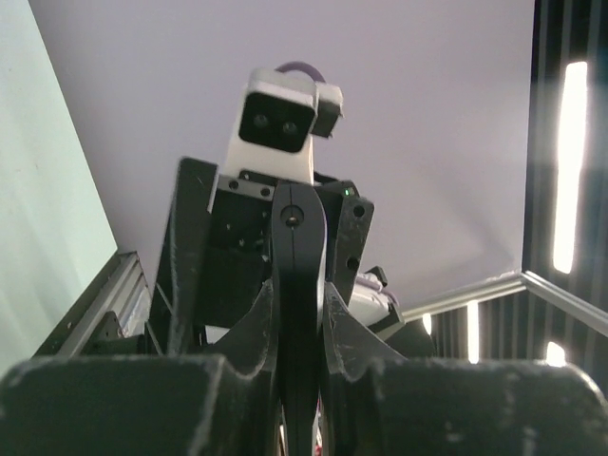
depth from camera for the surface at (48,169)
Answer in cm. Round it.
Close to 49 cm.
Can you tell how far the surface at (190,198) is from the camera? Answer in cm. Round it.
Roughly 20 cm.
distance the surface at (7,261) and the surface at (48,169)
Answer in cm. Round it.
It's about 17 cm.
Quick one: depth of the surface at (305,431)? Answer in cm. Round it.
Depth: 10 cm.
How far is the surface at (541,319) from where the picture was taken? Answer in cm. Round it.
It's roughly 235 cm from the lens.
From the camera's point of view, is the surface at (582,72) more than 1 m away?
yes
